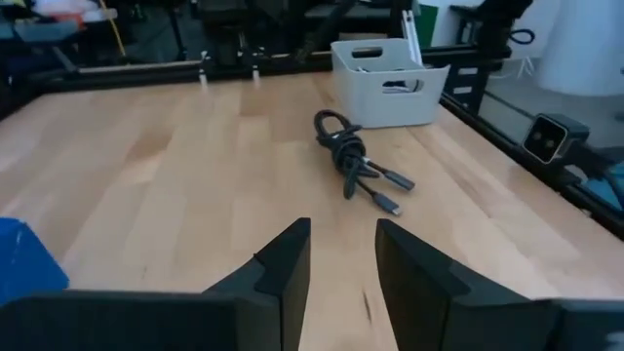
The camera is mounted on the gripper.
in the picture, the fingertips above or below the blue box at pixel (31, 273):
Above
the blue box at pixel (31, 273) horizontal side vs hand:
Left
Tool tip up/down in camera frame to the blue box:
Down
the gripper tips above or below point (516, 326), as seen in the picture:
Above
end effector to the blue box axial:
8 cm
